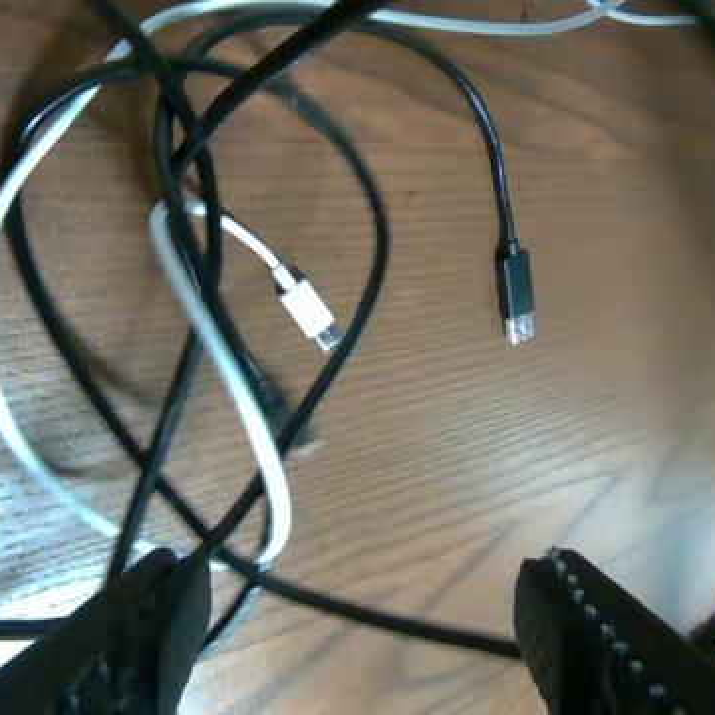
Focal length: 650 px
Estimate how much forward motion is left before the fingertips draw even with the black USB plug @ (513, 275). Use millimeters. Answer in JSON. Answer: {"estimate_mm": 195}
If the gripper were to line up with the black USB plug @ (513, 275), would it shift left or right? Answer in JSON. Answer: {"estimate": "right"}
